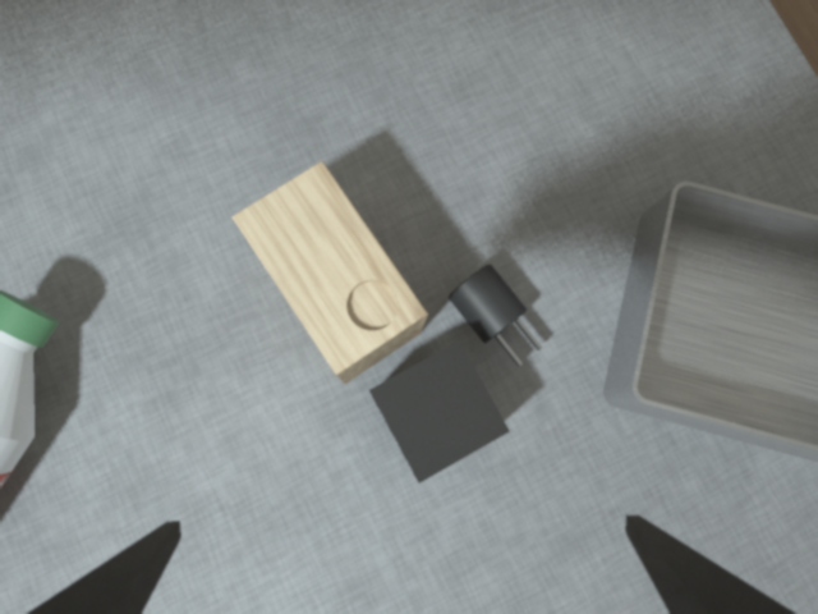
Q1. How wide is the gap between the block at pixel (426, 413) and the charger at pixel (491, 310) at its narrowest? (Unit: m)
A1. 0.014

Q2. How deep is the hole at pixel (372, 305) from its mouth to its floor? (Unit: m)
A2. 0.004

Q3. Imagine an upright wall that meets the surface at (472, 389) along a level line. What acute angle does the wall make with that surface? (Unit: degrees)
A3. 90

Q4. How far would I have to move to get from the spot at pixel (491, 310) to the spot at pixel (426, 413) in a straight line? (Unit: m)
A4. 0.062

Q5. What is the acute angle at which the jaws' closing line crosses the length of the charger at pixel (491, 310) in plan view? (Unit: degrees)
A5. 53

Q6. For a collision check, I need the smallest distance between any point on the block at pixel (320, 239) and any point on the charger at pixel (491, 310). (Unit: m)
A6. 0.020

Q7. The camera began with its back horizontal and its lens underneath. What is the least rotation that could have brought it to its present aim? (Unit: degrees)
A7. 10

